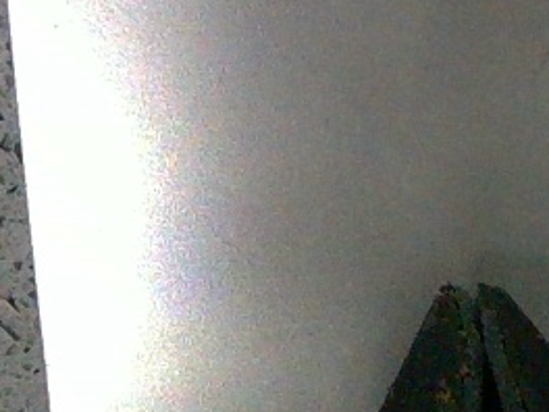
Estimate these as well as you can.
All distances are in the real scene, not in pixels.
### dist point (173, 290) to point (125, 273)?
0.6 cm

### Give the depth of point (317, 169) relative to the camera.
10.3 cm

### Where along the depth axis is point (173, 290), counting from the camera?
10.5 cm

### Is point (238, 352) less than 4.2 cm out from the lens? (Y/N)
N

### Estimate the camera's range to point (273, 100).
10.2 cm

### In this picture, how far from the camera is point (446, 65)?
10.2 cm

